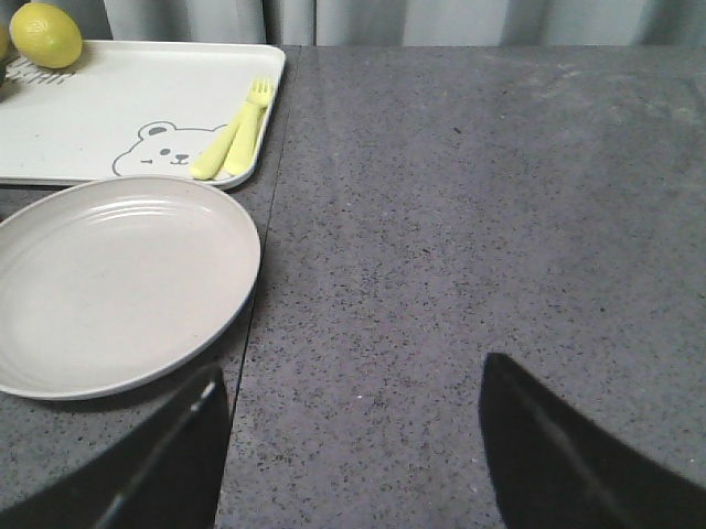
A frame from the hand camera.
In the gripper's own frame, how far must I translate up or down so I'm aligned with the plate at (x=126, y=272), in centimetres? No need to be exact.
down by 8
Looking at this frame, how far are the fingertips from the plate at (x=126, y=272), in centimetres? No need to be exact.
32
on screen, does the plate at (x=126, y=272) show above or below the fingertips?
above
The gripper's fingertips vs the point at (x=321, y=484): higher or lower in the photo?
higher
